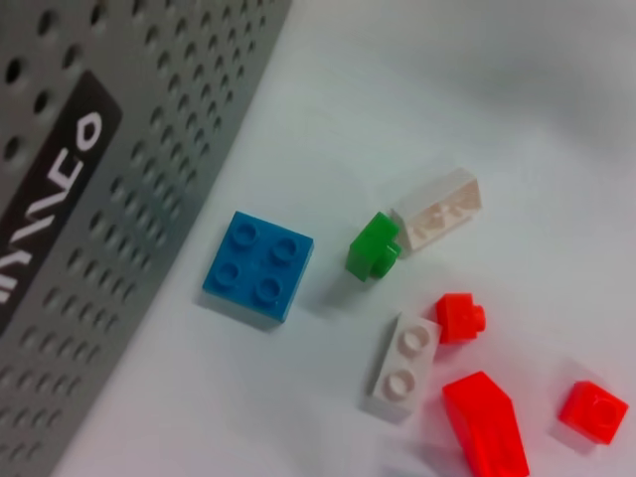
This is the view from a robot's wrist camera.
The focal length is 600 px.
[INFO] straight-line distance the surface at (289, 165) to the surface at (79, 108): 4.8 inches.
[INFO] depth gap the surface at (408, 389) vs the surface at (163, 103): 1.9 inches.
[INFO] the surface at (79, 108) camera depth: 4.8 inches.
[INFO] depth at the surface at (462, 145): 9.4 inches.
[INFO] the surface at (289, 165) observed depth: 9.3 inches.
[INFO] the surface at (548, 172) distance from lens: 9.2 inches.
